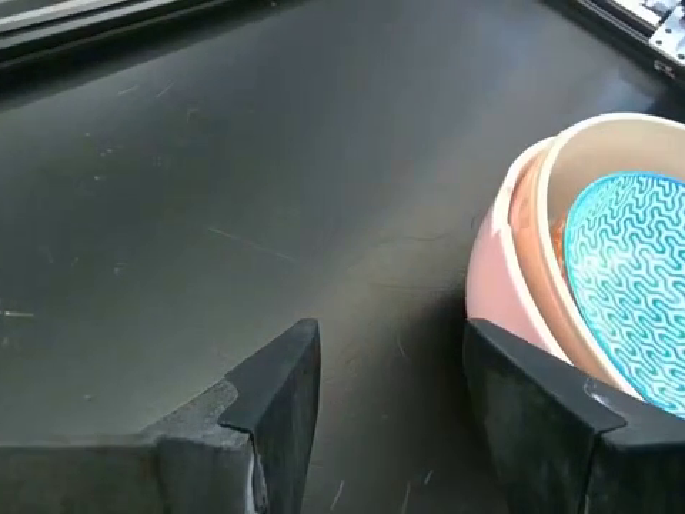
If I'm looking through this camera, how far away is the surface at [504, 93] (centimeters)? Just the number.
41.9
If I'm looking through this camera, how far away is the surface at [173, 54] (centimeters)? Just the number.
33.9
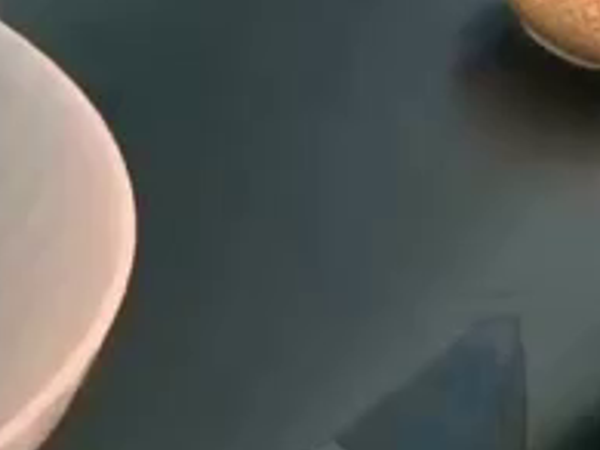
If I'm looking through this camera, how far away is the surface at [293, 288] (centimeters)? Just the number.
32.4
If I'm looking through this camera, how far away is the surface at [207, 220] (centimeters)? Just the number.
33.8
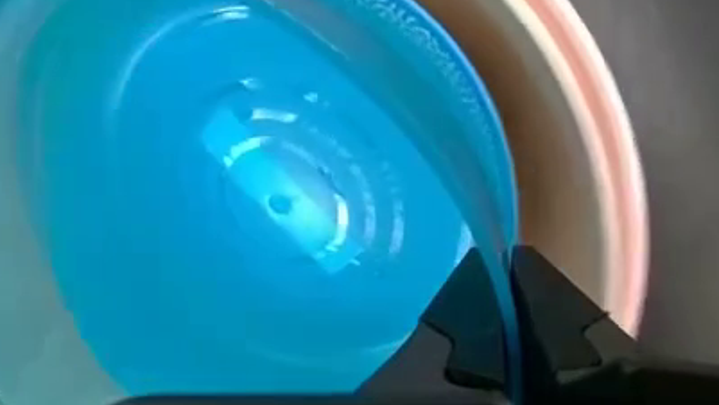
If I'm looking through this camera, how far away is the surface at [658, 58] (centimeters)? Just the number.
20.9
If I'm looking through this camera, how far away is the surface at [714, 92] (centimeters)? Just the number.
20.4
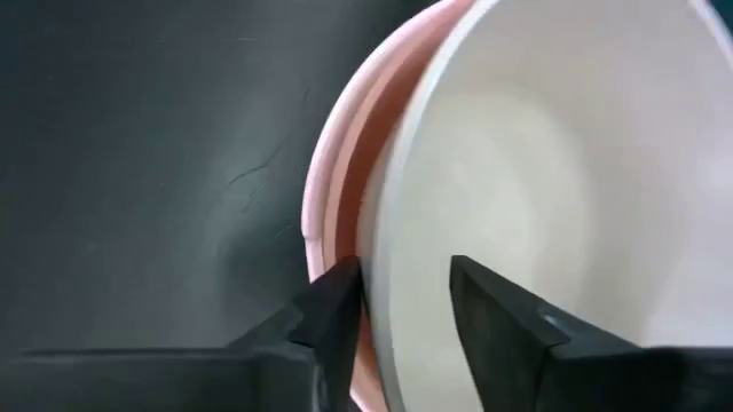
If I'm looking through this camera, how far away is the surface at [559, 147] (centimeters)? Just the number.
15.9
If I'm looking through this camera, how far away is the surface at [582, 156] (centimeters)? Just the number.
16.0
